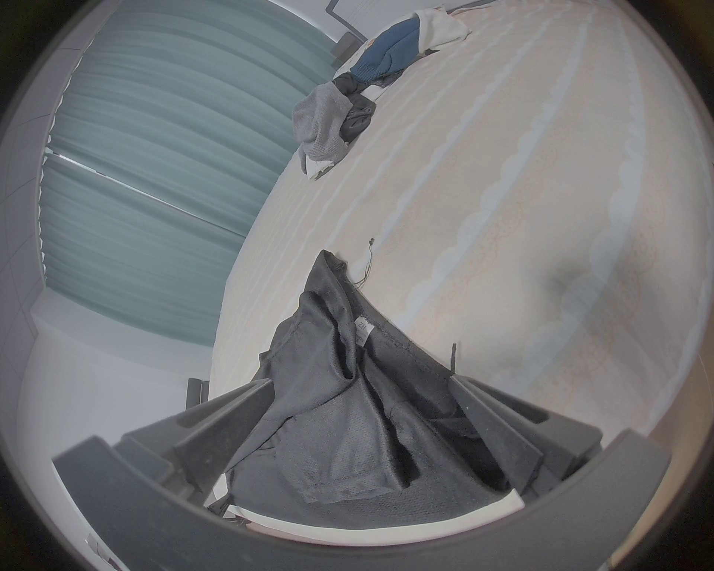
So how far away from us is point column 192, row 212 in this picture? Reply in plain English. Measured from the camera, point column 192, row 212 is 1167 millimeters away.
So how far away from us is point column 454, row 383 in this picture? Reply in plain English. Measured from the camera, point column 454, row 383 is 83 millimeters away.
So how far away from us is point column 199, row 309 in this picture? Reply in plain English. Measured from the camera, point column 199, row 309 is 1710 millimeters away.
So how far away from us is point column 279, row 289 in this picture? Reply in plain English. Measured from the camera, point column 279, row 289 is 330 millimeters away.
So how far away from us is point column 505, row 348 in this picture? Reply in plain English. Measured from the camera, point column 505, row 348 is 76 millimeters away.
So how far away from us is point column 523, row 331 in this picture? Reply in plain English. Measured from the camera, point column 523, row 331 is 72 millimeters away.
camera to point column 272, row 228 distance pls
Reply in plain English. Point column 272, row 228 lies at roughly 573 millimeters from the camera.
